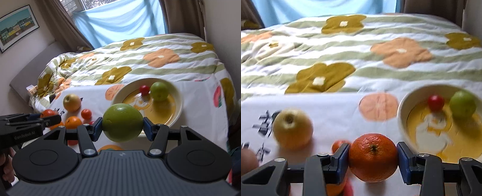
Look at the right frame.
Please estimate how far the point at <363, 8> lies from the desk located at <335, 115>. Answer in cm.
138.3cm
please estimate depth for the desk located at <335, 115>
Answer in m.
0.395m
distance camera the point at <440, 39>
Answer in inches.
39.8in
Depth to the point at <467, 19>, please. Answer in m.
1.263m
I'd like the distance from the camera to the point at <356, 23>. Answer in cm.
115.9cm
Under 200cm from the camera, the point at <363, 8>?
yes
